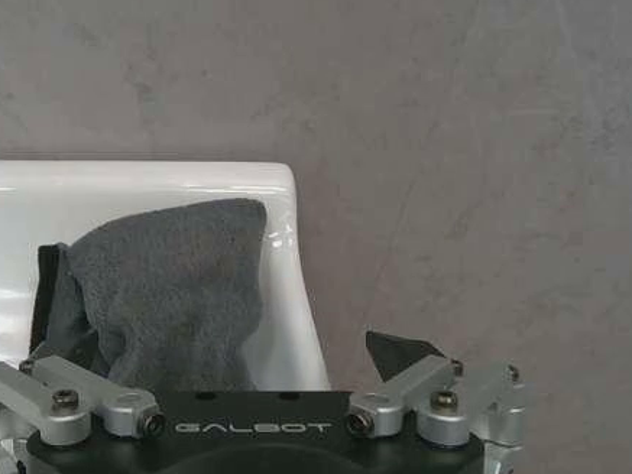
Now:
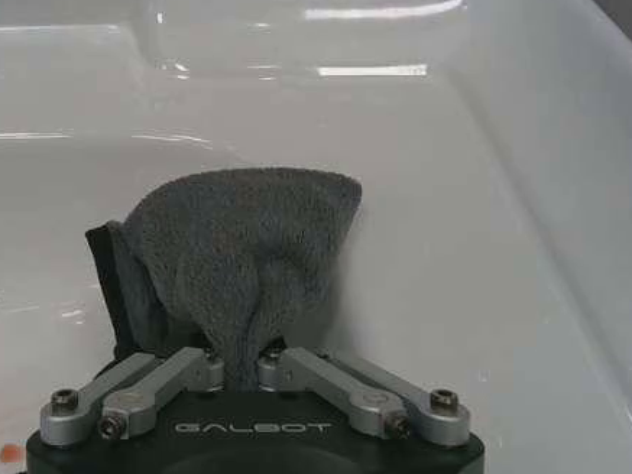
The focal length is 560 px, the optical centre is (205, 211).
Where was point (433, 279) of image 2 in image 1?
out of view
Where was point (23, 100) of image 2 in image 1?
out of view
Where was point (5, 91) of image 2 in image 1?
out of view
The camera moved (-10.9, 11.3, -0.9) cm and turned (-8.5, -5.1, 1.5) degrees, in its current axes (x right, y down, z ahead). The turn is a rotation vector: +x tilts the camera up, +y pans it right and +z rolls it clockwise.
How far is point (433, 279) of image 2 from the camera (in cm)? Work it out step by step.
Same point in image 1: out of view, so can't triangulate
Depth ≈ 21.5 cm
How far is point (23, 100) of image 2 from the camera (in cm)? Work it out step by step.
Same point in image 1: out of view, so can't triangulate
Depth ≈ 27.4 cm
